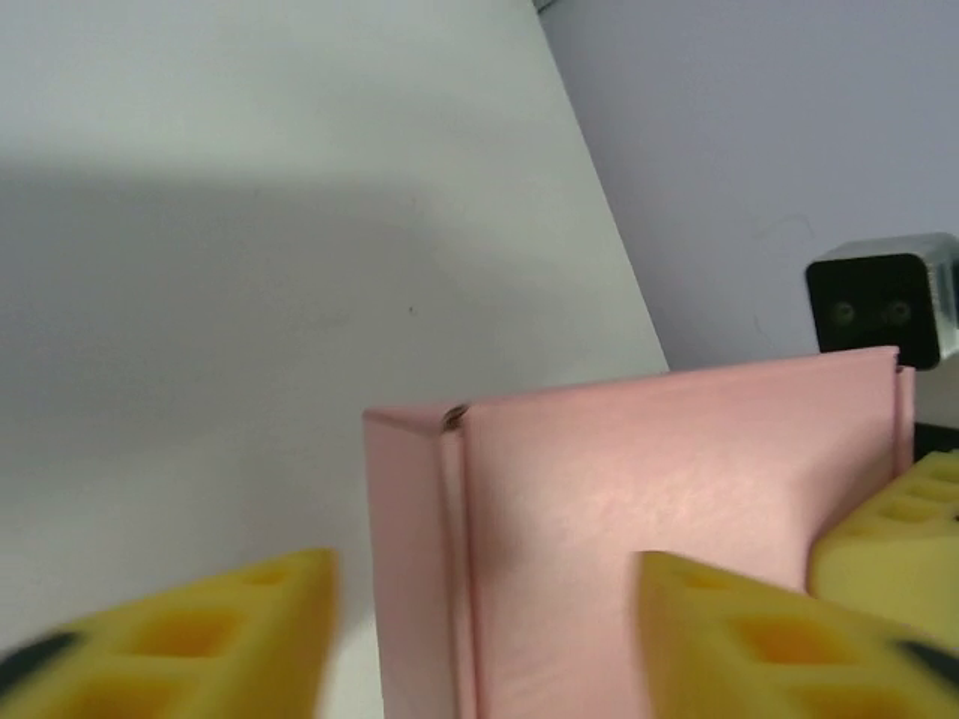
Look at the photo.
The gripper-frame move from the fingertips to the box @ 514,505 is 0 cm right, 1 cm up and 1 cm forward.
